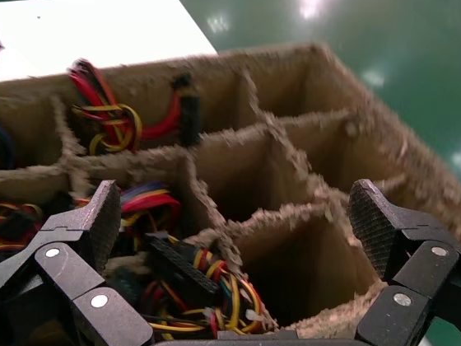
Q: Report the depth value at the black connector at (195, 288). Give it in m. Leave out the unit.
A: 0.215
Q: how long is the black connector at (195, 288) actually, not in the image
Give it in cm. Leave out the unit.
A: 5.4
